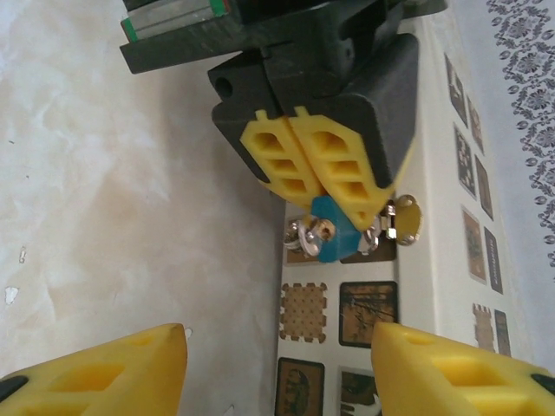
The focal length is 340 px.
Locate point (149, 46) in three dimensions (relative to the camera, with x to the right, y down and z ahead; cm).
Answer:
(-3.7, -4.7, 9.7)

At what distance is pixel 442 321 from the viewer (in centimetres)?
13.5

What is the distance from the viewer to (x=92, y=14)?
0.183 meters

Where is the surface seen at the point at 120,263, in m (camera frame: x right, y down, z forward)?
(-0.077, 0.026, 0.167)

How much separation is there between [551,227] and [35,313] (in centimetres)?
62.1

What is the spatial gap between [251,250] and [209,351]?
64 millimetres

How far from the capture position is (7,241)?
14.1 cm

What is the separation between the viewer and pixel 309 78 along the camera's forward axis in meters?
0.082

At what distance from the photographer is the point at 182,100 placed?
207 millimetres

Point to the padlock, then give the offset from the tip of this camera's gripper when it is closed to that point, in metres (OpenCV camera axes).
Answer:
[334, 241], offset (0.020, -0.024, 0.032)

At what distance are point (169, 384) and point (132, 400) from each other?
2.1 centimetres

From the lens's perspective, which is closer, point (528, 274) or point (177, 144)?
point (177, 144)

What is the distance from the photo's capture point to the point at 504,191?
0.539 metres

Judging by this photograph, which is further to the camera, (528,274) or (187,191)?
(528,274)

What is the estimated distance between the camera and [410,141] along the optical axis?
0.387ft

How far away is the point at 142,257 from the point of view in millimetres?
175

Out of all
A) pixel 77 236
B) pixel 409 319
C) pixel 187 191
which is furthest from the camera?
pixel 187 191

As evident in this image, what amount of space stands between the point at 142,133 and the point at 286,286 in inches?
4.54
